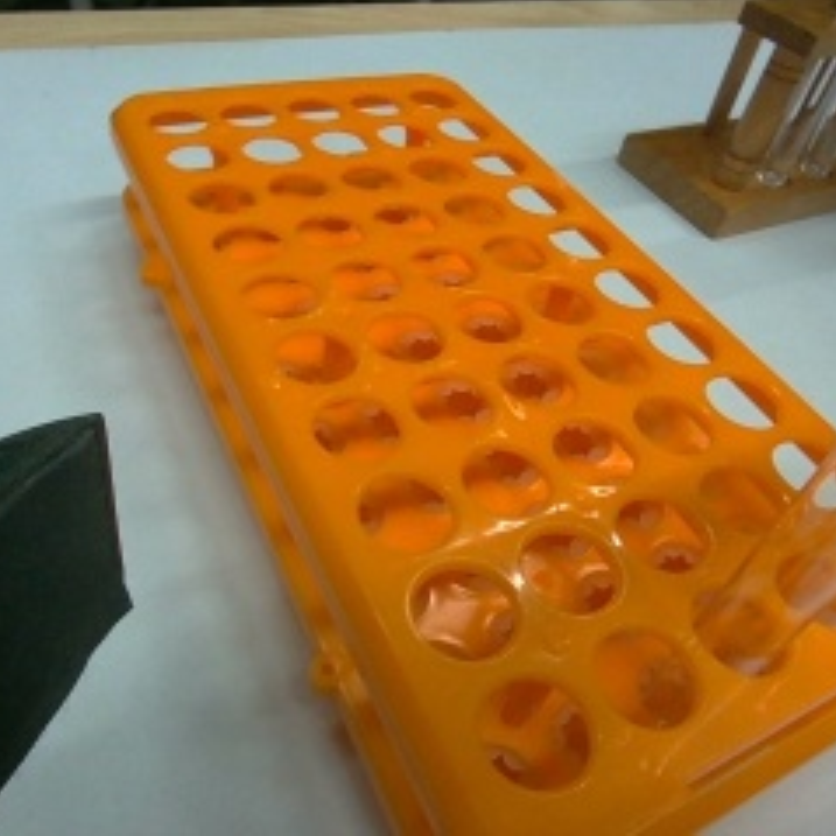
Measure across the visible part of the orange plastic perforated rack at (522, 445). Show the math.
Physical size ≈ 12.5 cm
Opposite edges: (267, 524), (725, 331)
Size in the image = √((725 − 267)² + (524 − 331)²) = 497 px
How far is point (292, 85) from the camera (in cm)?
26.0
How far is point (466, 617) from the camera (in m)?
0.135
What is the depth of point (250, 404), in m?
0.160
